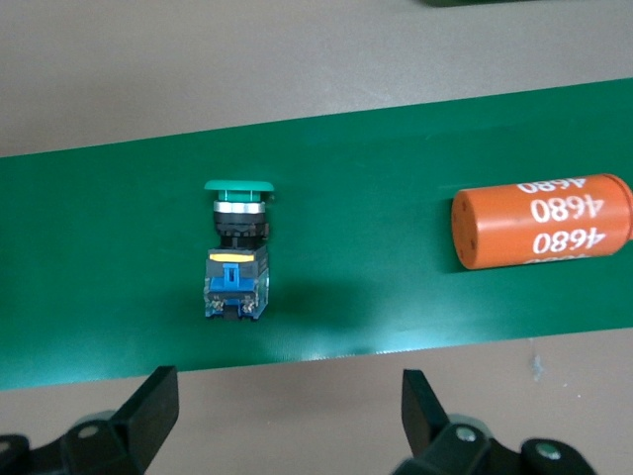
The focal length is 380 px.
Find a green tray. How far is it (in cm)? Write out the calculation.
Position in the image: (106, 225)
Edge pixels: (304, 119), (329, 358)
Size in pixels = sqrt((329 - 304)**2 + (358 - 119)**2) = 240 px
True size ~ 14.6 cm
Depth = focal length * true size / size in pixels = 380 * 14.6 / 240 = 23.1 cm
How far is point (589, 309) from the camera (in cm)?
23.1
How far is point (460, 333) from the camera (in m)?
0.233
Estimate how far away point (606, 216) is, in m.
0.189
